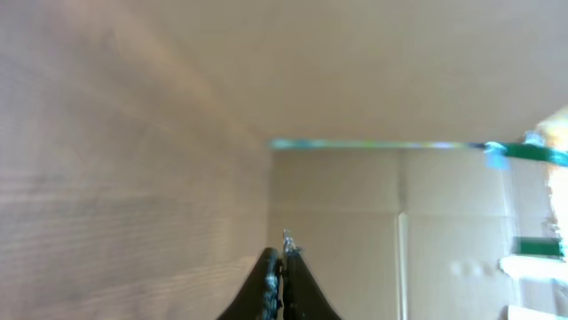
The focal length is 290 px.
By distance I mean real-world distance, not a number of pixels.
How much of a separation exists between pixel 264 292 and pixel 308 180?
3.129ft

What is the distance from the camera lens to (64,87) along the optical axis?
0.296 m

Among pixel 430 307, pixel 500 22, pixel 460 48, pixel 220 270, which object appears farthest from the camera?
pixel 430 307

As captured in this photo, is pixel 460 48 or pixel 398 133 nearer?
pixel 460 48

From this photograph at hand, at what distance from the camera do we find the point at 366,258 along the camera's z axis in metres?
0.913

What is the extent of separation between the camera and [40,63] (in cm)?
27.3

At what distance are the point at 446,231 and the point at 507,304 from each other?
0.778ft

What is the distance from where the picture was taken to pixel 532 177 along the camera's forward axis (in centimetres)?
86.0

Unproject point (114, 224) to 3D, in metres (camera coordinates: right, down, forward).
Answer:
(-0.213, 0.080, 0.359)

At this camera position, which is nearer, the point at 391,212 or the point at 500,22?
the point at 500,22

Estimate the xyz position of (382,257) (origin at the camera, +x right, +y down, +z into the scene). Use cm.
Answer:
(30.7, 30.4, 90.2)

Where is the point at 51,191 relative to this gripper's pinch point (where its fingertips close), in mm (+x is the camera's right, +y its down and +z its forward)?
(-231, -3, 188)

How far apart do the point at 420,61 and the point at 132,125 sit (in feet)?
1.553

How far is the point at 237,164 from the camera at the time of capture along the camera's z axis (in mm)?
733

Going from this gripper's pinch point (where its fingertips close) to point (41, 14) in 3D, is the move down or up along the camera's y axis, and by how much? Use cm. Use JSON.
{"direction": "up", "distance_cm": 17.4}

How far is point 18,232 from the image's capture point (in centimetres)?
25.6

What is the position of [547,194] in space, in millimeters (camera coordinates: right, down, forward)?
(772, 99, 841)

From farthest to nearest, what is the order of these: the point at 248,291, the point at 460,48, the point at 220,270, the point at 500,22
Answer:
the point at 220,270
the point at 460,48
the point at 500,22
the point at 248,291

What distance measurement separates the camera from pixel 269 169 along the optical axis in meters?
1.002

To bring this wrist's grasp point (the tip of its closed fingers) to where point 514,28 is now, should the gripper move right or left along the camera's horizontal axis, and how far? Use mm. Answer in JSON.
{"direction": "right", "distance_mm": 330}

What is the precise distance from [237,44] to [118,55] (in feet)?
0.607

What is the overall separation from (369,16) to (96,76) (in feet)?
1.192

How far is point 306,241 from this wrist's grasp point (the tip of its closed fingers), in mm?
907

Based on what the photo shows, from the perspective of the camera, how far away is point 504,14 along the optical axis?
0.387m

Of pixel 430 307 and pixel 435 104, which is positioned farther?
pixel 430 307

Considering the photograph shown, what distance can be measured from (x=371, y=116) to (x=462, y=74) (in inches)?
9.38

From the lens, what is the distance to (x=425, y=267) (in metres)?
0.868
